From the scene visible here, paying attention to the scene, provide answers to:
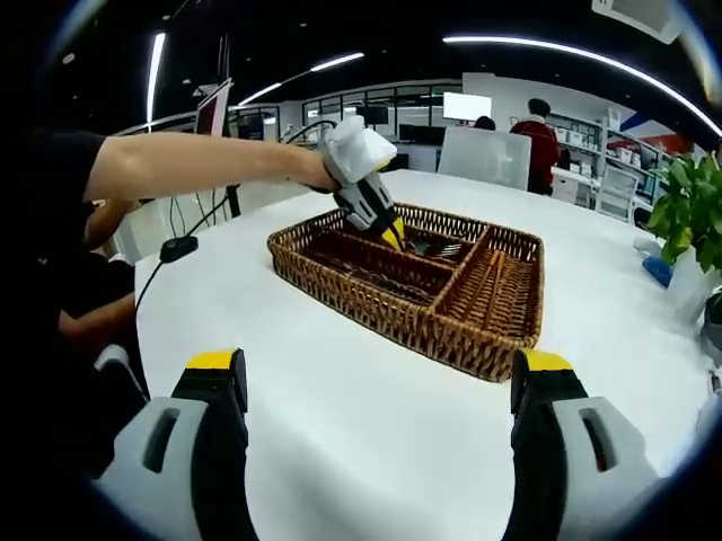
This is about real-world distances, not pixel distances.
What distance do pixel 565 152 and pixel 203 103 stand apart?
14.683 feet

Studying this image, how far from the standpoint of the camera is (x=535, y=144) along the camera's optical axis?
1.44 metres

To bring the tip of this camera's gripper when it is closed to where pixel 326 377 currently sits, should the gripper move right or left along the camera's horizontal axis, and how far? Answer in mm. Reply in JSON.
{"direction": "left", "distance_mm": 52}

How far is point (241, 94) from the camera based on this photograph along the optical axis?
4114mm

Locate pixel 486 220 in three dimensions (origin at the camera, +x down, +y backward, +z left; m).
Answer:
(-0.075, -0.509, -0.265)

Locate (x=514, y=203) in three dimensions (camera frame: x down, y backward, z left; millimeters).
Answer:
(-156, -654, -451)

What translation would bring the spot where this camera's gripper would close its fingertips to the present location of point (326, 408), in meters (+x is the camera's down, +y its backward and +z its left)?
(0.069, -0.030, 0.048)

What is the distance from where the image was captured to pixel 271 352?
20.7 centimetres

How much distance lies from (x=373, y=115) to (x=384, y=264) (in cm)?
353.3

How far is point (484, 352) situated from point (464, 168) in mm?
1022

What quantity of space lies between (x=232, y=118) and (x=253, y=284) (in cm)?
628.7

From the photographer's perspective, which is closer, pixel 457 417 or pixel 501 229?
pixel 457 417

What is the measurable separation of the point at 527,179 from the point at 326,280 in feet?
3.27

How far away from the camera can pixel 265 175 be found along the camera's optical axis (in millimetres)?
278

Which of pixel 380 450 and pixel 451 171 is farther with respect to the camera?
pixel 451 171

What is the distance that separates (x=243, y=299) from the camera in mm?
278

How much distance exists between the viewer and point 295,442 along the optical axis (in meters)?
0.13

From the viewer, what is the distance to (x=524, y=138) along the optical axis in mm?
814

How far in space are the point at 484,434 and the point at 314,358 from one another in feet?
0.54

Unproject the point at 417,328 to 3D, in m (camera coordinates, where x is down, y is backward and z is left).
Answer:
(0.067, -0.199, -0.039)

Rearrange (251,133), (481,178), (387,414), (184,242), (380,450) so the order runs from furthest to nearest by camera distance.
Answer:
(251,133), (481,178), (184,242), (387,414), (380,450)

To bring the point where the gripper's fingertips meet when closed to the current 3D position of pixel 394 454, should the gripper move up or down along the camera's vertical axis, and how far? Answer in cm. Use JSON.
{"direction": "down", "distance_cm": 8.7}

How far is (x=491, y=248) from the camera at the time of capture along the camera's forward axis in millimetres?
367

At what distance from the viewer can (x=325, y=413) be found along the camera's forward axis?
154mm

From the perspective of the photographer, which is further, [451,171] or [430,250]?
[451,171]

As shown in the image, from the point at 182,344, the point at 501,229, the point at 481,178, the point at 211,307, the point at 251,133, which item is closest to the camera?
the point at 182,344

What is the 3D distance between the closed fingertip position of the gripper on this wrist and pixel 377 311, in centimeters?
9.5
